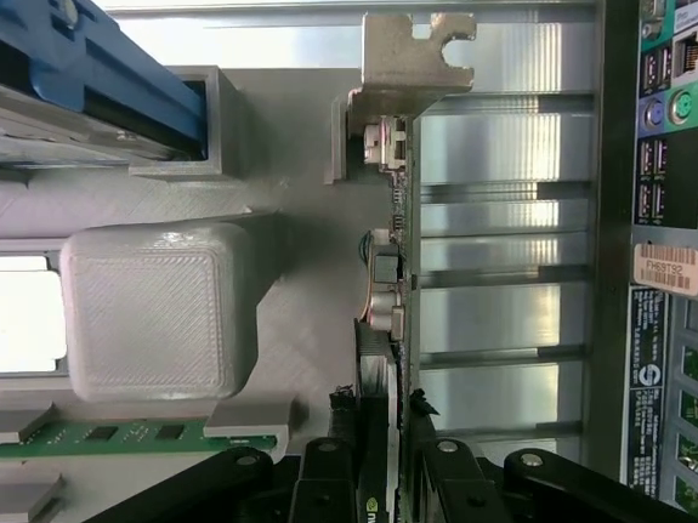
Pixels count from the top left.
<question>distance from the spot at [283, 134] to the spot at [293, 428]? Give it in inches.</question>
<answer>5.2 inches</answer>
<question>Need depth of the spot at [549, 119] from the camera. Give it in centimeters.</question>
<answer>21.6 centimeters</answer>
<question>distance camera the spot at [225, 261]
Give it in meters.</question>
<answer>0.075 meters</answer>
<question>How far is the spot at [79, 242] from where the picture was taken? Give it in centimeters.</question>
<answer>7.5 centimeters</answer>
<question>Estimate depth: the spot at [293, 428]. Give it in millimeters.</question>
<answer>216 millimeters</answer>
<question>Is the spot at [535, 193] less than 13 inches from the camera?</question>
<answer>yes</answer>
